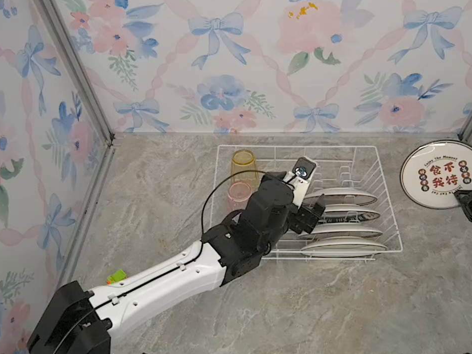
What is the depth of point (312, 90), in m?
1.139
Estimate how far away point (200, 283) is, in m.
0.530
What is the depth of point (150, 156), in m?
1.177
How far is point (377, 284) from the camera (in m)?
0.919
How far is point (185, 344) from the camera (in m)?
0.827
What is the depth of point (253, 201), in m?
0.565
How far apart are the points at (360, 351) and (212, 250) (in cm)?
48.0
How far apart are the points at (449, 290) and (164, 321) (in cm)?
68.0
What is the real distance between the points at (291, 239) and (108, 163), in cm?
63.0
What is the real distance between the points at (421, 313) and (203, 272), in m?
0.598
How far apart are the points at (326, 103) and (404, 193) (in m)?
0.394
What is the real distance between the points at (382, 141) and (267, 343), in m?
0.729
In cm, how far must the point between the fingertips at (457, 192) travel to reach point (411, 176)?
11.7
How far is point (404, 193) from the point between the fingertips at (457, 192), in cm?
12.0
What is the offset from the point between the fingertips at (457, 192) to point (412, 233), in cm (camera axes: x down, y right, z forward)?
11.5, -6.5, 11.2
